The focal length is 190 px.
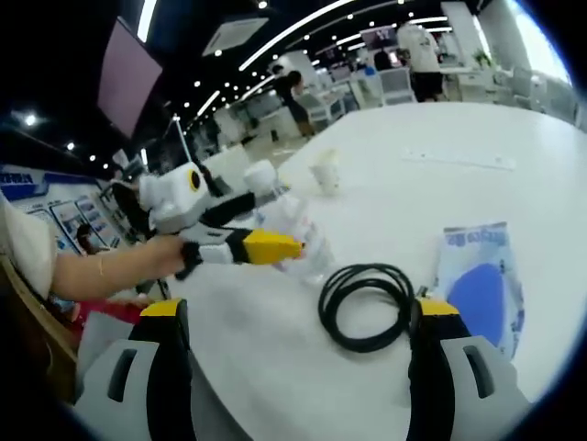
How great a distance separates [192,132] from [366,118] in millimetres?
5169

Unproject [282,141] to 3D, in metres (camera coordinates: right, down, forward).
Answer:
(-0.347, -1.845, 4.470)

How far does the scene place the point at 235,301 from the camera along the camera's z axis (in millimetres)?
297

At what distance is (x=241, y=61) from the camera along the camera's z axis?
361.9cm

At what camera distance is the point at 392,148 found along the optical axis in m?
0.459

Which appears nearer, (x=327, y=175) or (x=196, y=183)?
(x=196, y=183)

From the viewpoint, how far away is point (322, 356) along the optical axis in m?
0.176

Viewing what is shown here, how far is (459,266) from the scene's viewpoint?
6.39 inches

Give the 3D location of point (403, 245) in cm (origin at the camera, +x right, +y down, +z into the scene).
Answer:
(14.6, 4.0, 23.8)

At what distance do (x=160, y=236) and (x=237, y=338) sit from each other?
178 mm

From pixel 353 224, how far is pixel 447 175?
22.0 centimetres

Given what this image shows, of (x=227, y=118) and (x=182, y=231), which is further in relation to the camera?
(x=227, y=118)

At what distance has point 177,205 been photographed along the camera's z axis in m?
0.179

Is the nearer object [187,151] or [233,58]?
[187,151]

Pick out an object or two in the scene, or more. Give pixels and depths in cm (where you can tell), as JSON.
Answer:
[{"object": "blue-and-white pouch", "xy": [481, 275]}, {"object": "thin white strip", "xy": [459, 158], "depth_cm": 30.0}, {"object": "black coiled cable", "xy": [367, 303]}, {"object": "cup", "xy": [326, 171], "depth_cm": 37.4}]

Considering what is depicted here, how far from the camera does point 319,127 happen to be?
295.9cm

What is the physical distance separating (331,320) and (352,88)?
3.775 meters

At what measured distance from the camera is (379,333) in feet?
0.554
